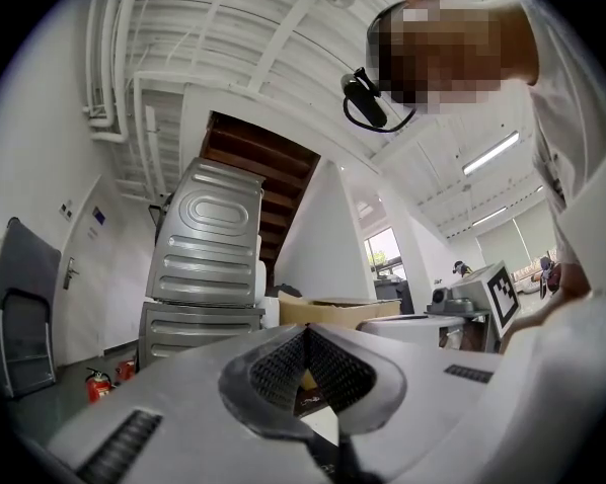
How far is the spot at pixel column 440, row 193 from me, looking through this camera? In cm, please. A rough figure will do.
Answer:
About 246 centimeters.
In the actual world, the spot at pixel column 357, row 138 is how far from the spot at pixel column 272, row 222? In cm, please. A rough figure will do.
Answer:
My estimate is 150 centimeters.
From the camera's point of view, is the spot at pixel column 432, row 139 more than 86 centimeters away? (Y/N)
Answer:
Y
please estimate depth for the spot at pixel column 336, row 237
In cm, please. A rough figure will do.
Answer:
About 144 centimeters.
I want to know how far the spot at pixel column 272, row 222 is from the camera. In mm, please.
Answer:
About 1949 millimeters from the camera.
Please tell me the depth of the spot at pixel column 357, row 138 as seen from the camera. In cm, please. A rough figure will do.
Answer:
Depth: 160 centimeters.
